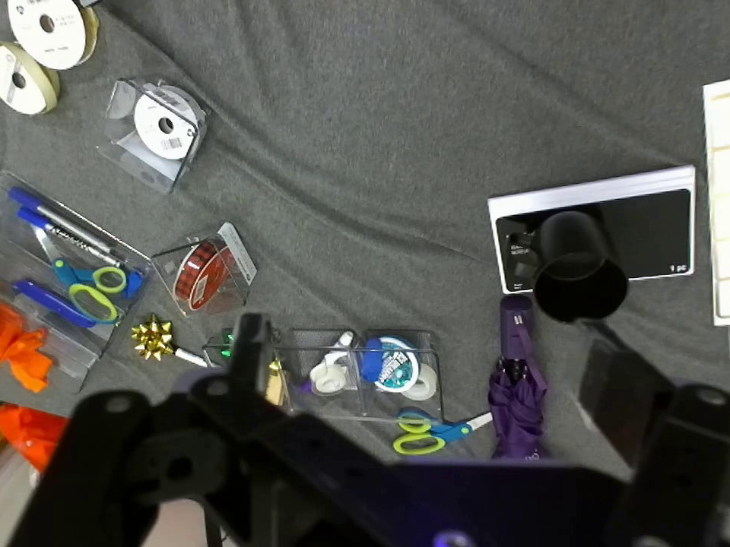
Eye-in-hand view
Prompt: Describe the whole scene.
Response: Craft and household items are spread over a dark grey cloth, including ribbon spools, pens, scissors and bows, some of them in clear plastic containers. A black mug rests on a black and white package near a folded purple umbrella. Dark parts of the gripper cover much of the bottom edge.

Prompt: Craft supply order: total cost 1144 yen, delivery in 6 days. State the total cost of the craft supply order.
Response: The total cost is 1144 yen.

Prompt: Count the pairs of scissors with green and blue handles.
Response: There are two pairs of scissors.

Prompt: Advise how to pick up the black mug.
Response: Grip it gently by the handle or rim.

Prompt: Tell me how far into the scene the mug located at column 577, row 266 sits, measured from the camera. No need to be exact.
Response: 24 inches.

